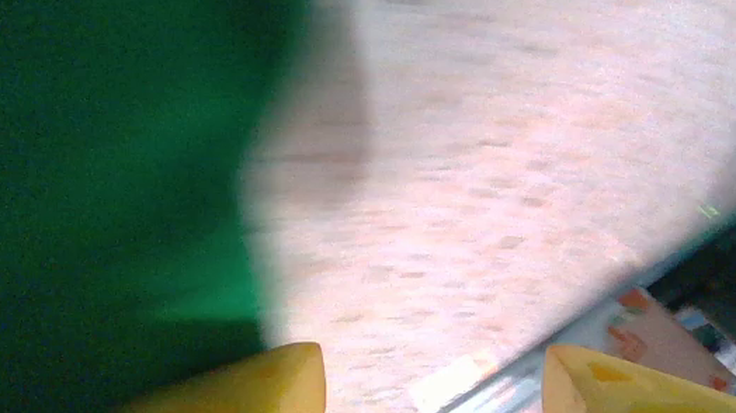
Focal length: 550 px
<question>How much up-down offset separates the t-shirt at (114, 115) from the TCP's approach line in the tool frame? Round it.</question>
<answer>up 5 centimetres</answer>
<question>how much to nudge the hand left or right for the t-shirt at (114, 115)
Round it.</question>
<answer>left 3 centimetres</answer>
